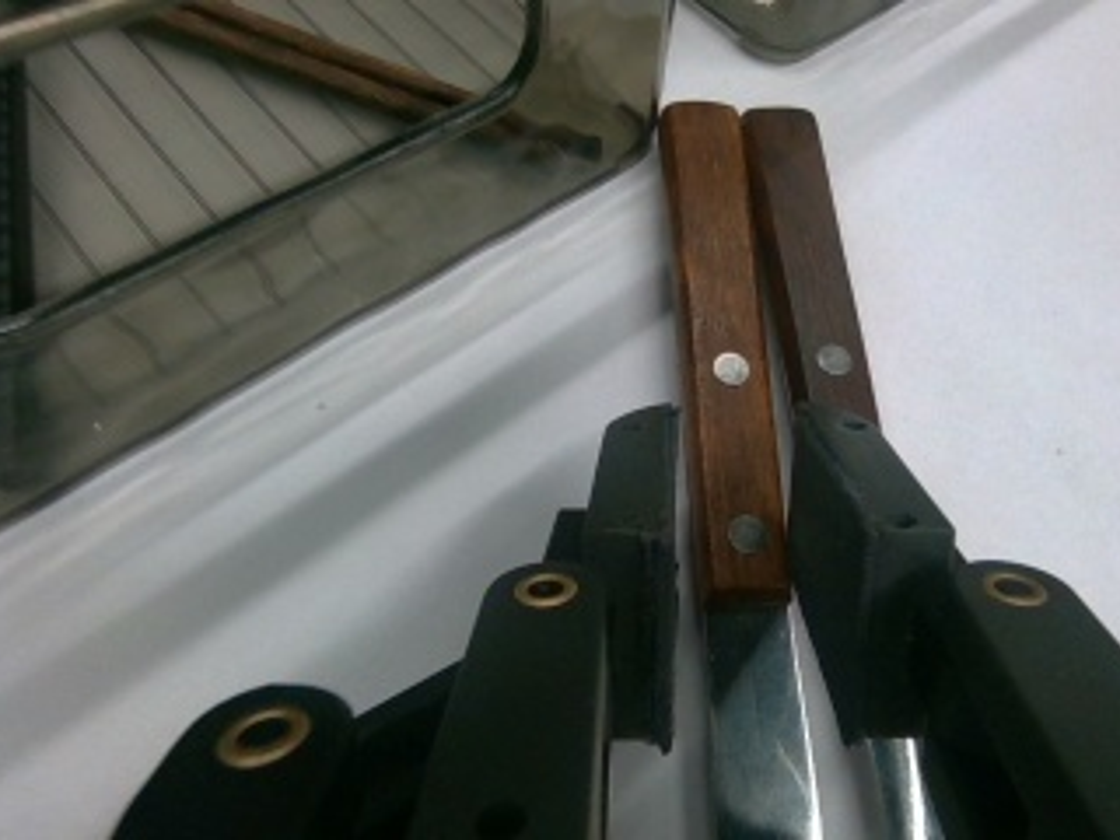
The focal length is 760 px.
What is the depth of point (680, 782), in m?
0.101
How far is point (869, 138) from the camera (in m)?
0.169
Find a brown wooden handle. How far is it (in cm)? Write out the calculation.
Location: (719, 316)
Endpoints: (684, 357), (764, 350)
Size in the image = √((764 − 684)² + (357 − 350)²) = 80 px
Physical size ≈ 1.2 cm
Distance = focal length × physical size / size in the image = 760 × 1.2 / 80 = 11.4 cm
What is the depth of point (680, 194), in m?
0.136
